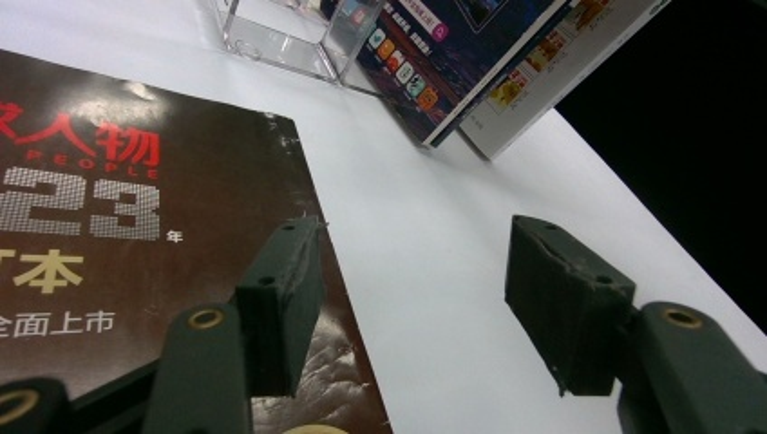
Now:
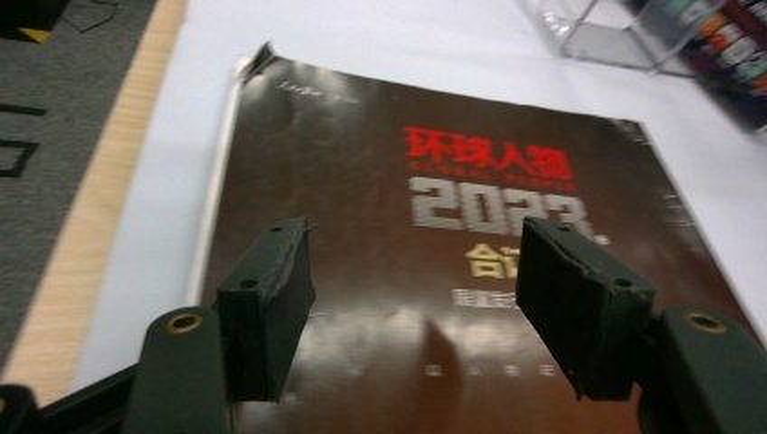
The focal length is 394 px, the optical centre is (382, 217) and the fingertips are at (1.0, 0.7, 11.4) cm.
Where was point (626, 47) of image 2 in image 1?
[311, 57]
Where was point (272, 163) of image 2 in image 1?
out of view
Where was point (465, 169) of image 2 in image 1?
out of view
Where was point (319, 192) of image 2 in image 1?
out of view
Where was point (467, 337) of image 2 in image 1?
out of view
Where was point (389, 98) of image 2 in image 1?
out of view
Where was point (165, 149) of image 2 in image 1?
out of view
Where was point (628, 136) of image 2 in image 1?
[269, 130]
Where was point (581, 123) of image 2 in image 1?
[203, 109]
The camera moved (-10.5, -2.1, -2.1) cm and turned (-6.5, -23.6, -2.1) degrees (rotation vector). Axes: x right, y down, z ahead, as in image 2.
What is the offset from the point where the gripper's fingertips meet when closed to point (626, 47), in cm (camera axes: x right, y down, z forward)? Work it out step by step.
Same point in image 1: (311, 57)
Lens distortion: small
Without the rotation = (311, 57) rotated by (6.5, 23.6, 2.1) degrees = (484, -1)
Disparity in x = 484 - 626 = -142 px
Pixels from centre = 484 - 382 = 102 px
Depth = (focal length * move right - pixels from centre * move ahead) / disparity = (394 * (-10.5) - 102 * (-2.1)) / (-142) = (-4137 - (-214.2)) / (-142) = -3922.8 / (-142) = 27.6 cm
Right of the camera ≈ 17.3 cm
Down from the camera ≈ -12.1 cm
Offset = (right, down, depth) - fingertips = (17.3, -12.1, 27.6) - (1.0, 0.7, 11.4) = (16.3, -12.8, 16.2) cm
Would closing now pinch that exact spot? no
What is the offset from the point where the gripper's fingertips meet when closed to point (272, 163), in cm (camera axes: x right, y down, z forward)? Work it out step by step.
Same point in image 1: out of view, so can't triangulate
Depth by eye ≈ 14.3 cm
Right of the camera = (x - centre x) * depth / focal length = (272 - 382) * 14.3 / 394 = -4.0 cm
Down from the camera = (y - centre y) * depth / focal length = (163 - 217) * 14.3 / 394 = -2.0 cm
Offset = (right, down, depth) - fingertips = (-4.0, -2.0, 14.3) - (1.0, 0.7, 11.4) = (-5.0, -2.7, 2.9) cm
Would closing now pinch that exact spot? no
